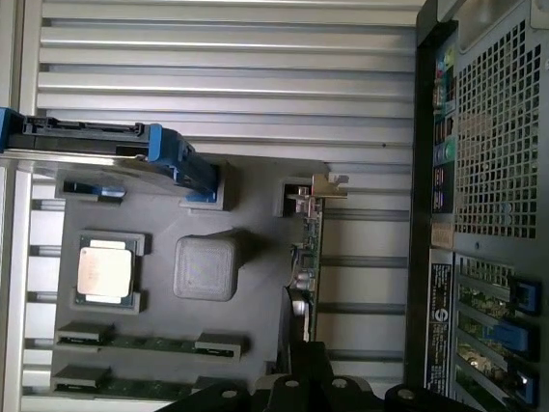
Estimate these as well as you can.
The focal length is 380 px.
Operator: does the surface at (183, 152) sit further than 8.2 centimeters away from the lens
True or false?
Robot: True
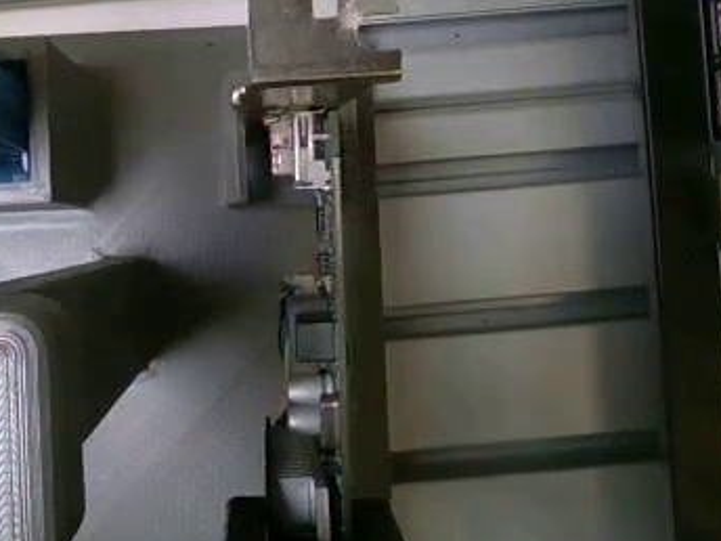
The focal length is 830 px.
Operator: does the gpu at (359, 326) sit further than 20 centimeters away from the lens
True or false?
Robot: False
